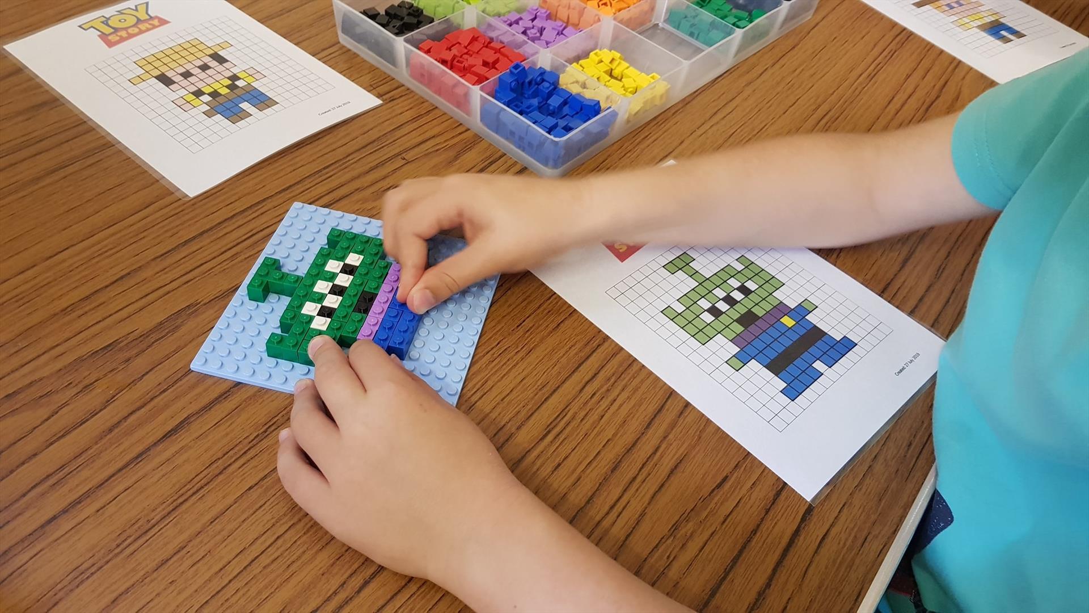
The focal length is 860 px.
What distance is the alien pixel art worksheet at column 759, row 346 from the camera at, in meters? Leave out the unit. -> 0.432
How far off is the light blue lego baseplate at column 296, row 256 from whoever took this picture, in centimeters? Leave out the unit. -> 43.2
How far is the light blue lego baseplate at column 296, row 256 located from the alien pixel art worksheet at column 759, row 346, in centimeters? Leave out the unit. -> 23.6
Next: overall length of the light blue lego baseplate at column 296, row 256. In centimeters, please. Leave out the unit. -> 12.4
